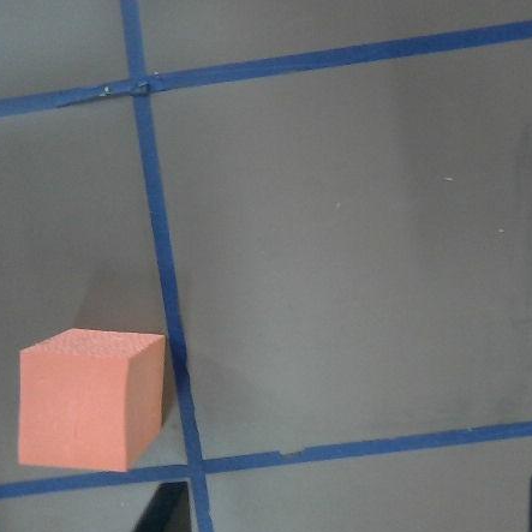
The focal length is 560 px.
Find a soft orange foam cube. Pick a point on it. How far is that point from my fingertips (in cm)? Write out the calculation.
Where the fingertips would meet: at (356, 491), depth ≈ 16.0 cm
Soft orange foam cube: at (91, 383), depth ≈ 28.5 cm
Ahead = object depth - fingertip depth = 28.5 - 16.0 = 12.5 cm
Right of the fingertips ≈ -12.6 cm
Down from the fingertips ≈ -1.0 cm
Straight-line distance = √(ahead² + right² + down²) = √(12.5² + (-12.6)² + (-1.0)²) = 17.8 cm
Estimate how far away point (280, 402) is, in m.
0.348
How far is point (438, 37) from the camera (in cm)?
31.4
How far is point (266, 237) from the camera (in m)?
0.333
